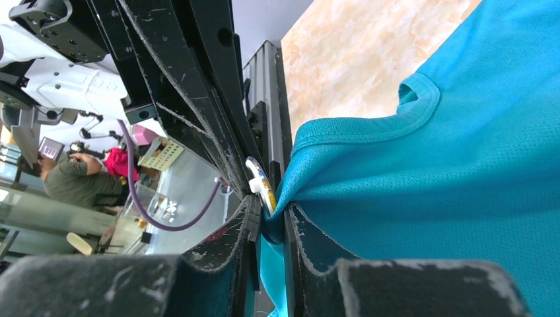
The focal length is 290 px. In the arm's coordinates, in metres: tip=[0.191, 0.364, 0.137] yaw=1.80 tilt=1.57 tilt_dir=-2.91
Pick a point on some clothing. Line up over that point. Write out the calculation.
Clothing: pixel (426, 183)
Where the gripper would land: (272, 199)
Offset right in the image ≈ 0.058 m
Offset up in the image ≈ 0.006 m
Image right, in the arm's axes = (cos(yaw), sin(yaw)) = (cos(1.80), sin(1.80)) = (-0.227, 0.974)
Image up, in the arm's axes = (-sin(yaw), cos(yaw)) = (-0.974, -0.227)
Move = offset right × image right + offset up × image up = 0.058 × (-0.227, 0.974) + 0.006 × (-0.974, -0.227) = (-0.019, 0.055) m
New position = tip + move = (0.191, 0.364) + (-0.019, 0.055) = (0.172, 0.419) m
Length of the move = √((-0.019)² + 0.055²) = 0.058 m
Lined up already (within 0.02 m)? 0.058 ≥ 0.02, so no
